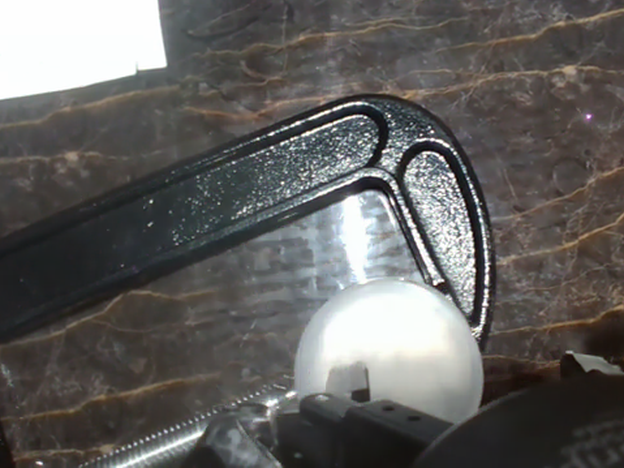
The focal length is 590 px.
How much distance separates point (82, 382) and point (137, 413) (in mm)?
31

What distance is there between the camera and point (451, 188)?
0.278 meters

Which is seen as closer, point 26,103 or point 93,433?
point 93,433

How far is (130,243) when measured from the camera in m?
0.295

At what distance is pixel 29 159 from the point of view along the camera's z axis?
1.033 ft

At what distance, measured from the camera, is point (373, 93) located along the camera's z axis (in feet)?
0.990

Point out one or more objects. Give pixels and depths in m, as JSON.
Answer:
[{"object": "round whitish-grey plastic lid", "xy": [387, 348], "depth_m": 0.204}]

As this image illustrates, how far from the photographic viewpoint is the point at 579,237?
0.284 m

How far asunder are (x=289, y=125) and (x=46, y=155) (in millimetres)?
126

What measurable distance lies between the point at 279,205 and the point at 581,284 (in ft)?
0.504

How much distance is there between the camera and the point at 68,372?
11.85 inches

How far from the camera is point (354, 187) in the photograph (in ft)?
0.953

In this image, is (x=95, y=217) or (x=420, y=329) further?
(x=95, y=217)

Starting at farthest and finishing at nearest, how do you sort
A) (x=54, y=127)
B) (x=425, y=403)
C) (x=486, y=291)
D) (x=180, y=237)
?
1. (x=54, y=127)
2. (x=180, y=237)
3. (x=486, y=291)
4. (x=425, y=403)

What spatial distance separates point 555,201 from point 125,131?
0.725ft

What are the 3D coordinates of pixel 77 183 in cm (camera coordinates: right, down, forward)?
(-11.8, -2.6, 31.1)

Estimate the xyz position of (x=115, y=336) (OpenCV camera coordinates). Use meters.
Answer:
(-0.097, 0.051, 0.301)

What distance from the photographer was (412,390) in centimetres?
19.8
